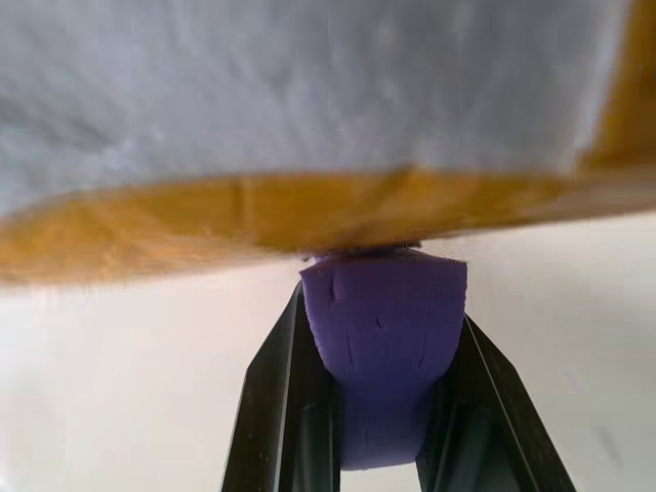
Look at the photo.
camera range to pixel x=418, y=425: 2.7 in
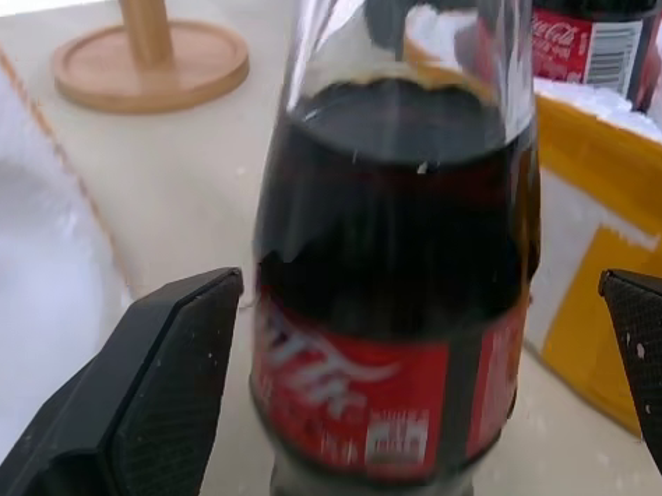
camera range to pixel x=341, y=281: 3.4 in
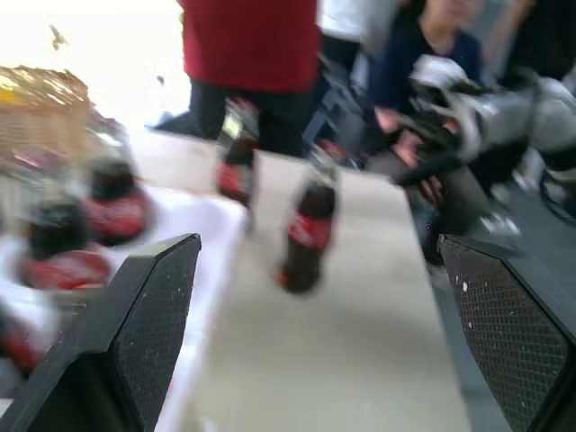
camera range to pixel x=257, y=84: 34.5 in
